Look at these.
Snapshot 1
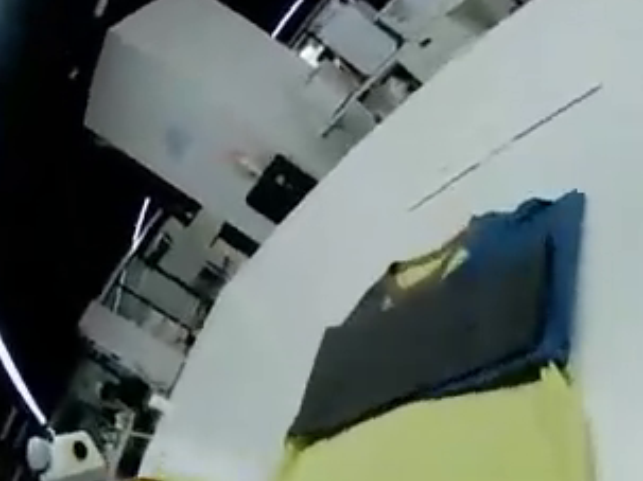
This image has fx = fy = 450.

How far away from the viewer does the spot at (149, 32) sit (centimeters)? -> 285.4 centimeters
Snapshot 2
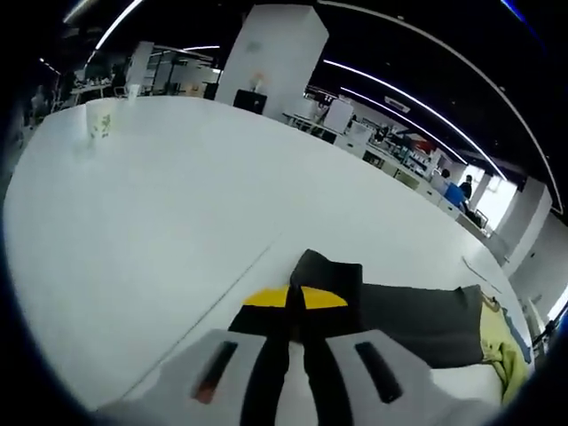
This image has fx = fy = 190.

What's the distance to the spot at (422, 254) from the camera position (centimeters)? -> 27.0 centimeters
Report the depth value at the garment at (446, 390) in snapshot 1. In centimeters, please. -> 26.9 centimeters
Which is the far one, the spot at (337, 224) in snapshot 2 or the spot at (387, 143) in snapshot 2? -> the spot at (387, 143) in snapshot 2
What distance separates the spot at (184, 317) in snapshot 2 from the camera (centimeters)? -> 8.4 centimeters
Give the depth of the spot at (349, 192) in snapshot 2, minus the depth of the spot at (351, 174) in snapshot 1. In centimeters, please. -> -65.2 centimeters
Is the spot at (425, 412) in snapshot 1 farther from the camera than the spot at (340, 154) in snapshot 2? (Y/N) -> N
